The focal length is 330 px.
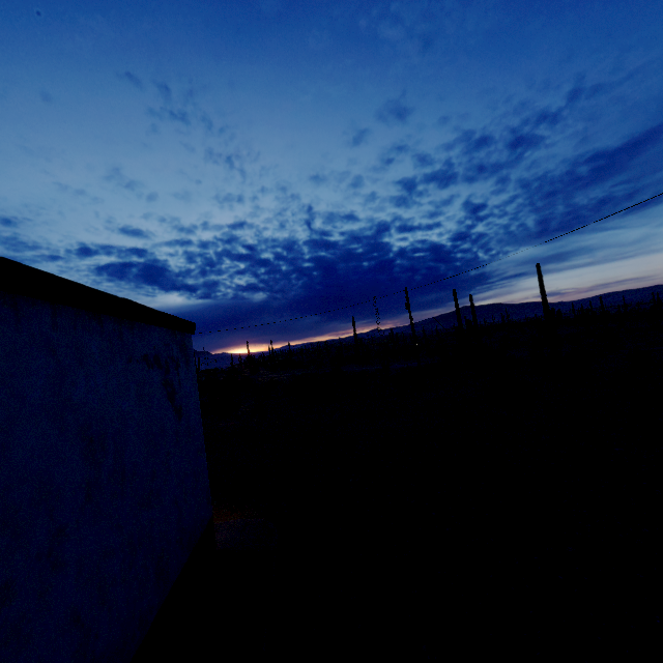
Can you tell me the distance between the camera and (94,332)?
395 cm

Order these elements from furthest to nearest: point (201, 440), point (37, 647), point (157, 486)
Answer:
point (201, 440)
point (157, 486)
point (37, 647)

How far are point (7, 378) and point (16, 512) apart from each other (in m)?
1.05

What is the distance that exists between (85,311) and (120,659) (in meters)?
3.83

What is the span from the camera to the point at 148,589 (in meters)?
4.33

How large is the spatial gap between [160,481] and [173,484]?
525 mm

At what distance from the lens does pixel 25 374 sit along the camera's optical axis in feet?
9.43

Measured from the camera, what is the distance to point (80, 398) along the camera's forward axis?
11.6 ft

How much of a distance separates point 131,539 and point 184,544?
1.87 meters

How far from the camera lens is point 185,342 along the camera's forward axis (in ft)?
23.4

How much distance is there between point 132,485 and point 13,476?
6.10ft

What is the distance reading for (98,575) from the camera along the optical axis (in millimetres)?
3438

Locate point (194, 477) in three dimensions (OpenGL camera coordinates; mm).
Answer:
(-2693, -2856, -6504)

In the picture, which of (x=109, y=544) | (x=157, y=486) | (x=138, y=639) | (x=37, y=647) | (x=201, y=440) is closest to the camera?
(x=37, y=647)

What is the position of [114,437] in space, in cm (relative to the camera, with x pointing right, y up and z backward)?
(-265, -130, -405)

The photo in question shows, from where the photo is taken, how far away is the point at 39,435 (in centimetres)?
294

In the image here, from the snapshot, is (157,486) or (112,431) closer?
(112,431)

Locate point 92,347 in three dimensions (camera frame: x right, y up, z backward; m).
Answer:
(-2.79, -0.19, -3.87)

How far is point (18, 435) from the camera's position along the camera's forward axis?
272cm

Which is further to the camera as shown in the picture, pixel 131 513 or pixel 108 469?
pixel 131 513

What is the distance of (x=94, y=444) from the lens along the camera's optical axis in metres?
3.66

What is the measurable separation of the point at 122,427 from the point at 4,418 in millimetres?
1730

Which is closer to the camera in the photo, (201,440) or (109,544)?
(109,544)
